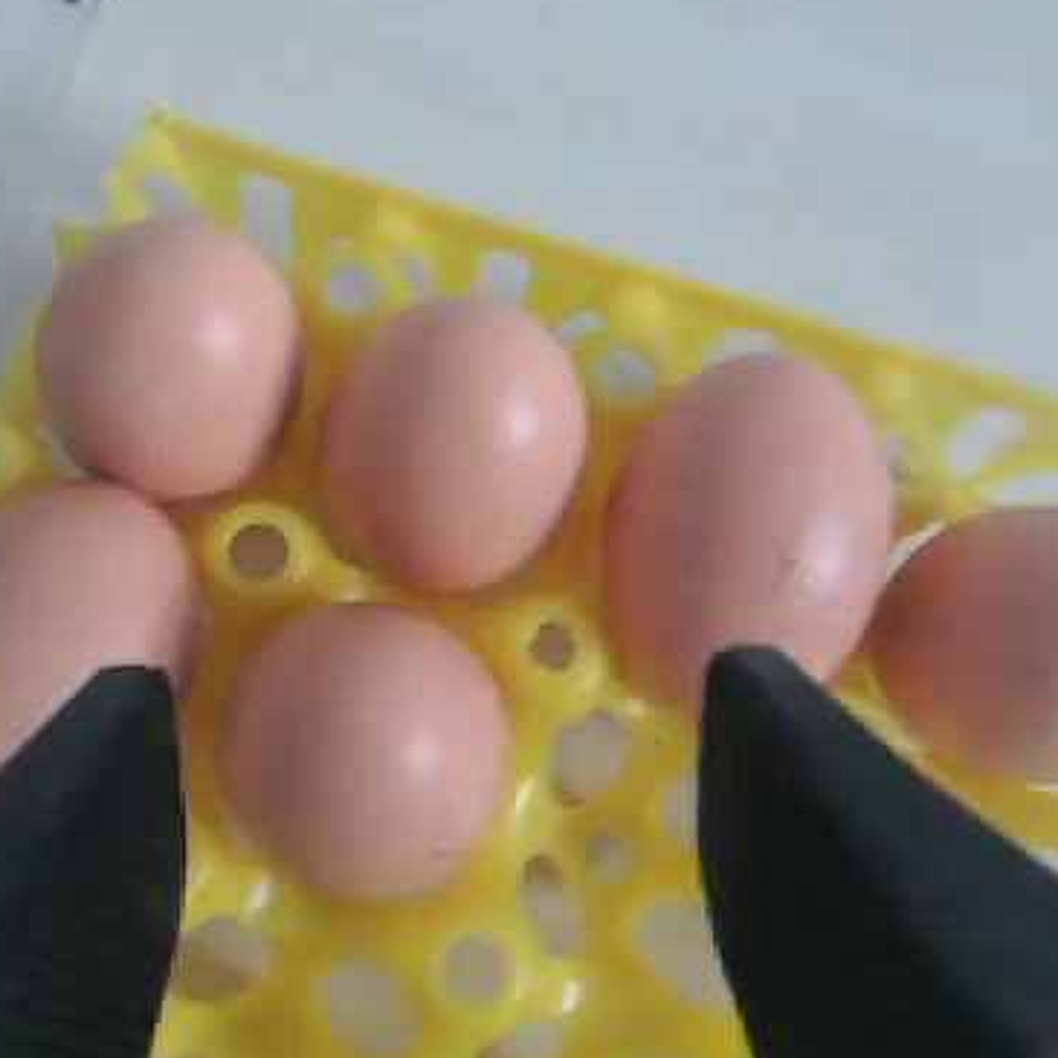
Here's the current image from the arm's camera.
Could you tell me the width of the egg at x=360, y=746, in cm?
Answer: About 4 centimetres across.
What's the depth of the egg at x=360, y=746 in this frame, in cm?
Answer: It's about 19 centimetres away.
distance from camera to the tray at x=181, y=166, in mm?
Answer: 264 millimetres from the camera.
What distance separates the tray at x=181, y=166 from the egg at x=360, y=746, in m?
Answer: The distance is about 0.12 metres.
